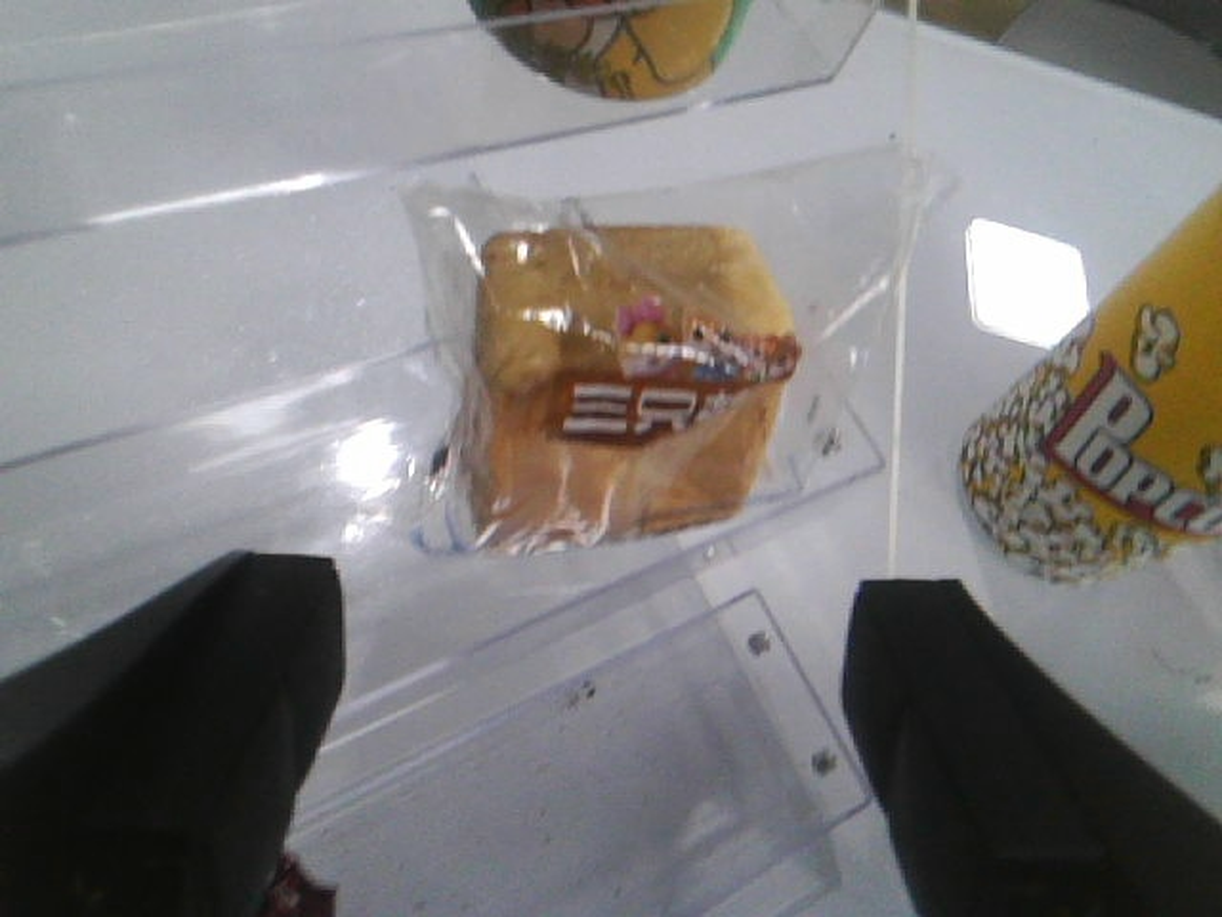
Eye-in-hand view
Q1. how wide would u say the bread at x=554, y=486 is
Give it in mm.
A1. Around 71 millimeters

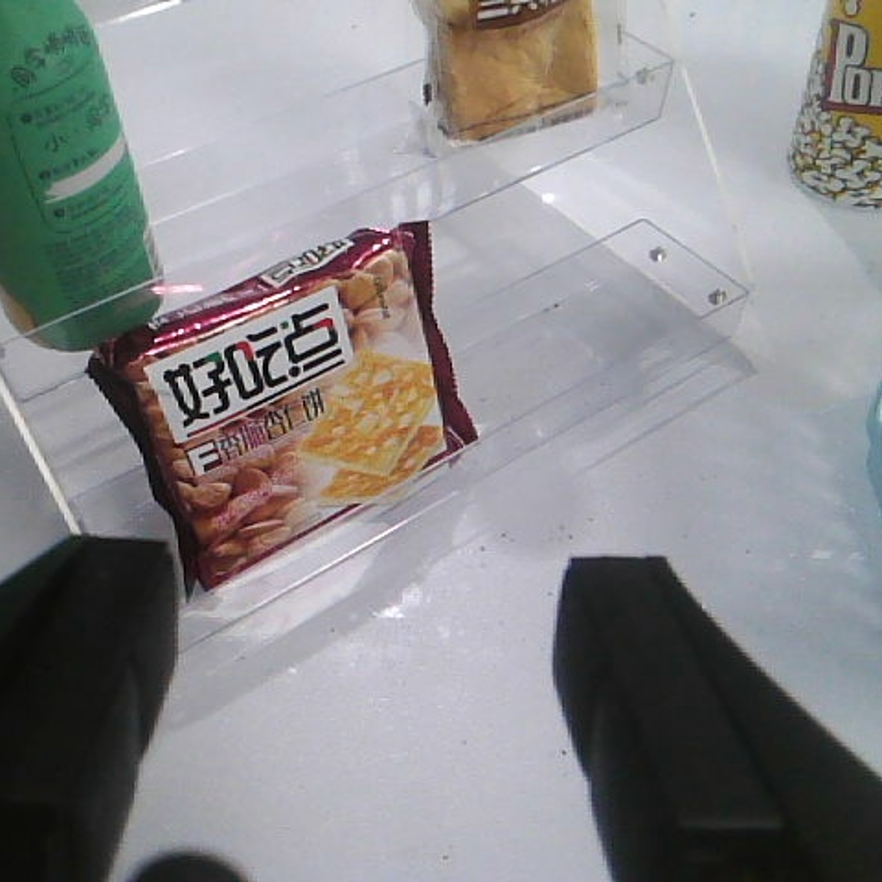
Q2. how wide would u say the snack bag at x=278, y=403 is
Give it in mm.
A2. Around 136 millimeters

